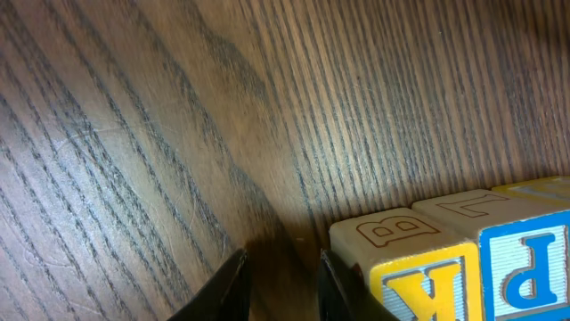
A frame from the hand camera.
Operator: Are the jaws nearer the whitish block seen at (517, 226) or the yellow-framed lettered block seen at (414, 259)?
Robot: The yellow-framed lettered block
